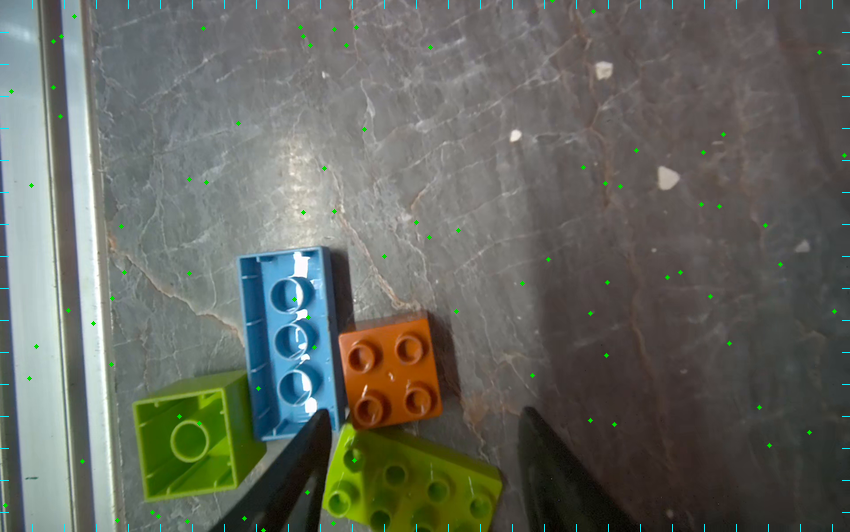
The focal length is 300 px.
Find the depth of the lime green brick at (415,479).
110 mm

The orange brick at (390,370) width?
31 mm

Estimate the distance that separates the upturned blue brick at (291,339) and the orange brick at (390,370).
41 mm

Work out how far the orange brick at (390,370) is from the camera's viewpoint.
102 mm

